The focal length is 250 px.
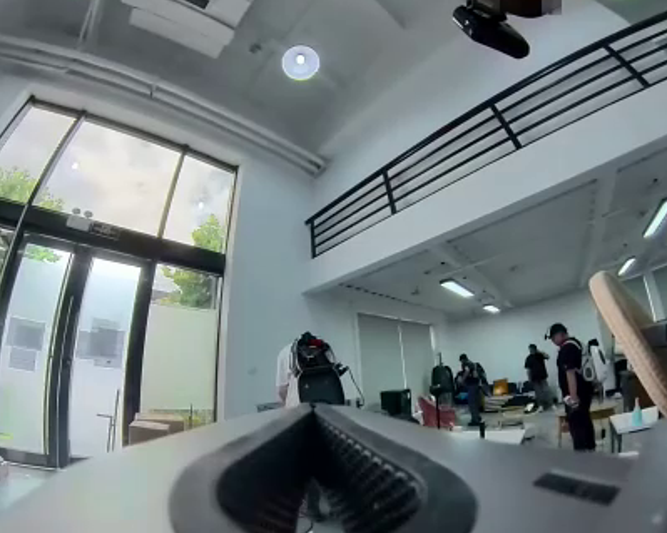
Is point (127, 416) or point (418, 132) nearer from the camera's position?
point (127, 416)

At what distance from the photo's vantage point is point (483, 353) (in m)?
5.961

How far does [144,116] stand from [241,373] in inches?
150.95

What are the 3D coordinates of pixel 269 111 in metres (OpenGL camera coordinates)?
(-1.154, 2.993, -4.312)

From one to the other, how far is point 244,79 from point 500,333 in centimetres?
789.0

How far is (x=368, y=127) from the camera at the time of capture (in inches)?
151.23

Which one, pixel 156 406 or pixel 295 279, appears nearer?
pixel 156 406

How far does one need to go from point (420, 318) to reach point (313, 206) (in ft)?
12.898

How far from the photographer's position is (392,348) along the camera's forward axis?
16.828 ft

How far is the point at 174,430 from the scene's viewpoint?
182.1 cm

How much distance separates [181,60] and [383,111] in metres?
3.408

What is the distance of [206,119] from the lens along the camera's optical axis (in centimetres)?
325.8

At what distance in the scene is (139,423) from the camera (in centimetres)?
157.6

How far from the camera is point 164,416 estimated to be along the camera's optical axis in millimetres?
2016

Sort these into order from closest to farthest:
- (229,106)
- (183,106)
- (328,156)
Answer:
(183,106), (229,106), (328,156)

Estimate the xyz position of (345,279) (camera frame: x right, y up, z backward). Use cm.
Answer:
(15.8, -17.9, -336.1)

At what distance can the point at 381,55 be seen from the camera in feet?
11.689

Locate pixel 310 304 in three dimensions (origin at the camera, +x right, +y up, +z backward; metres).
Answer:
(-0.356, -0.593, -3.813)

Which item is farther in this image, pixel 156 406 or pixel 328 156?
pixel 328 156

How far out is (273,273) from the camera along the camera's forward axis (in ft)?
11.590

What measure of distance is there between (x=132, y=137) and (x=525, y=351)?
8.978 m

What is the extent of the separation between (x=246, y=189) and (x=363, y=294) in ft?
9.298

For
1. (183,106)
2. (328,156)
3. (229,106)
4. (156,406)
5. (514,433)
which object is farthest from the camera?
(328,156)
